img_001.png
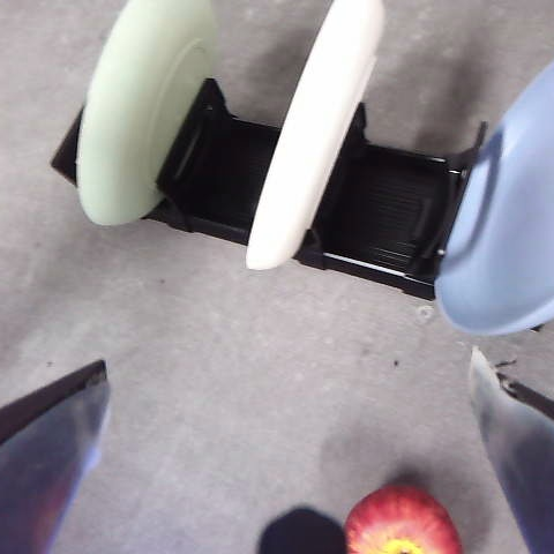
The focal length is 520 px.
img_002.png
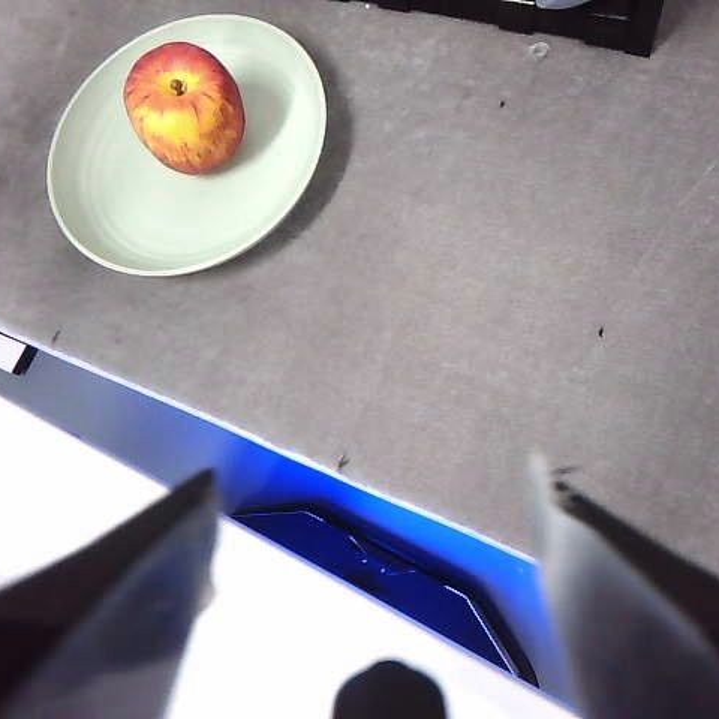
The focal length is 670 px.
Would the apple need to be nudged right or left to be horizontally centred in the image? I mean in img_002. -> right
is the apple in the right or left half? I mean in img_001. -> right
